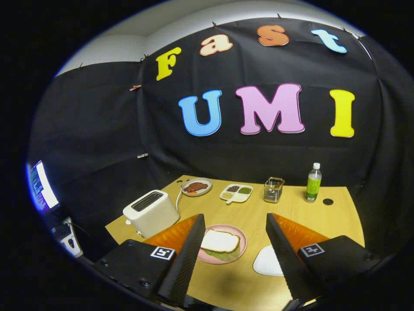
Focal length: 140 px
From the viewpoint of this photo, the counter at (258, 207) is 0.58 metres away.
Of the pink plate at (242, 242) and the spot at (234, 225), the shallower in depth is the pink plate at (242, 242).
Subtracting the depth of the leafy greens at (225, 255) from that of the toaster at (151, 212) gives 0.17 metres.
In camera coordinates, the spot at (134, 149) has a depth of 1.15 metres.
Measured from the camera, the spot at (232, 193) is 0.73 metres away.
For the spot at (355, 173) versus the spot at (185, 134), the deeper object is the spot at (185, 134).
